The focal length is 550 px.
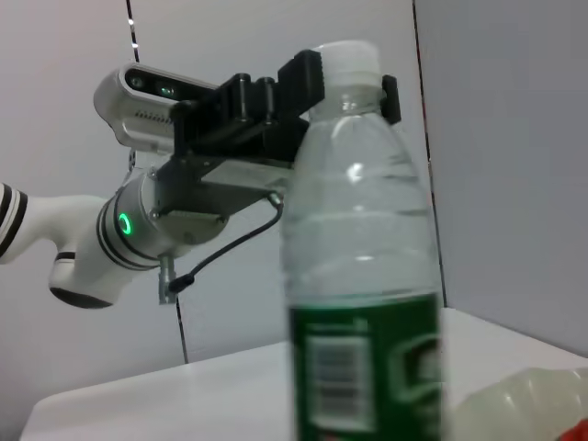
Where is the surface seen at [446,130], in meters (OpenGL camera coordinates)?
(0.211, 0.133, -0.808)

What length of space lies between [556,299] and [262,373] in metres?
0.361

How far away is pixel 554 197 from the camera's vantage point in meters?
0.631

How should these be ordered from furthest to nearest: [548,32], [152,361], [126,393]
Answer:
[152,361] > [126,393] > [548,32]

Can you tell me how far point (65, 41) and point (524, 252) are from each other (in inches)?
25.21

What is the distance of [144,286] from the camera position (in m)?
0.776

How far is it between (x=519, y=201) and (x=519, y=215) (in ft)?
0.057

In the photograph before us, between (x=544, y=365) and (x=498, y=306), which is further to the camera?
(x=498, y=306)

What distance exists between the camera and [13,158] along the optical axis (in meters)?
0.719

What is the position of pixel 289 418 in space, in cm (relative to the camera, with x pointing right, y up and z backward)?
(-1.0, -19.9, -56.6)

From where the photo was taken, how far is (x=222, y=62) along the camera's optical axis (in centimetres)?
77.6

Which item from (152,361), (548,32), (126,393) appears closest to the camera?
(548,32)

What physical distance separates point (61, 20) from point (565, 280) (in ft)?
2.279

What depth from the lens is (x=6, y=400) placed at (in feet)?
2.388

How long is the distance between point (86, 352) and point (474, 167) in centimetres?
58.1

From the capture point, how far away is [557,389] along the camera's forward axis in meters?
0.455

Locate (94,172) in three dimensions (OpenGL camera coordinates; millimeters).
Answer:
(-274, 66, -747)

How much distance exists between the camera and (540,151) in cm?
63.9

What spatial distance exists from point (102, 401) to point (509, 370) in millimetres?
473

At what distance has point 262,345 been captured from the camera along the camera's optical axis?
2.693ft

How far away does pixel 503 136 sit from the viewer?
69.5 cm

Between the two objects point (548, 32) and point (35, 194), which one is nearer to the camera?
point (548, 32)

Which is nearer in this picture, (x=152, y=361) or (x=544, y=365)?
(x=544, y=365)
